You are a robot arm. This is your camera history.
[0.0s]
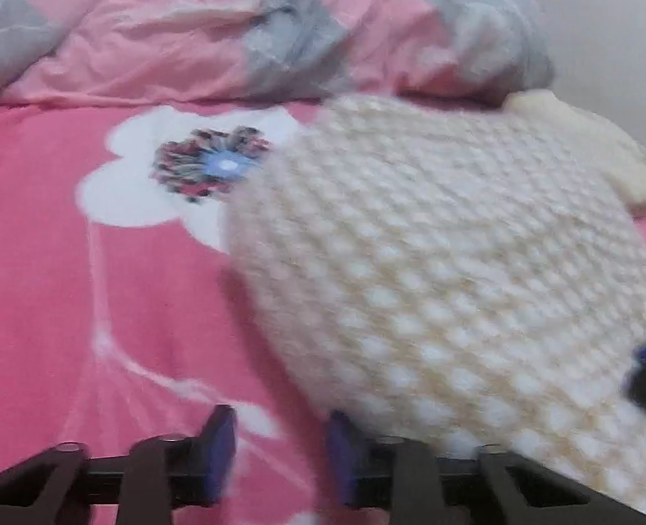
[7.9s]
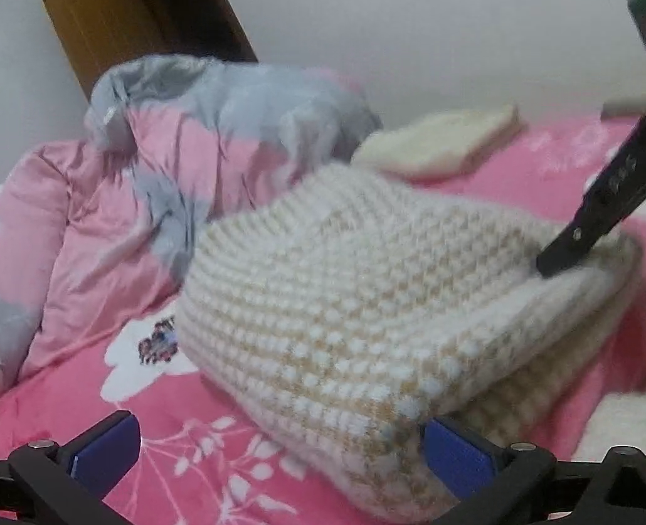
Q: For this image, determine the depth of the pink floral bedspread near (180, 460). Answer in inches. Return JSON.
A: {"estimate_in": 11.5}
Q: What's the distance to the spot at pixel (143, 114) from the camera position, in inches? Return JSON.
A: {"estimate_in": 33.2}
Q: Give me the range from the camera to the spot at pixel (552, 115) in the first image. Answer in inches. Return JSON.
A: {"estimate_in": 21.8}
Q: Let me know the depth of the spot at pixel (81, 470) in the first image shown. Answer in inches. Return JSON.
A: {"estimate_in": 3.1}
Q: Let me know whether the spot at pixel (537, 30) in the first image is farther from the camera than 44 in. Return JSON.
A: {"estimate": false}
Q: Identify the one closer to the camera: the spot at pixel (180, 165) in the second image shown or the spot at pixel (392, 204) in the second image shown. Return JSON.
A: {"estimate": "spot at pixel (392, 204) in the second image shown"}
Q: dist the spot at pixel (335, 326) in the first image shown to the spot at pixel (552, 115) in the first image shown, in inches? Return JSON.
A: {"estimate_in": 21.5}
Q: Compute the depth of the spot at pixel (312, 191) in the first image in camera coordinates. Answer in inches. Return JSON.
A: {"estimate_in": 7.8}
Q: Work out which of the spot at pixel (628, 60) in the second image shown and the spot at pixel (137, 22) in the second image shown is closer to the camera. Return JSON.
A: {"estimate": "spot at pixel (628, 60) in the second image shown"}
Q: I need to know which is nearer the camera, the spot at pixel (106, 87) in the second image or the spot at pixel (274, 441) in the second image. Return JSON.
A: {"estimate": "spot at pixel (274, 441) in the second image"}
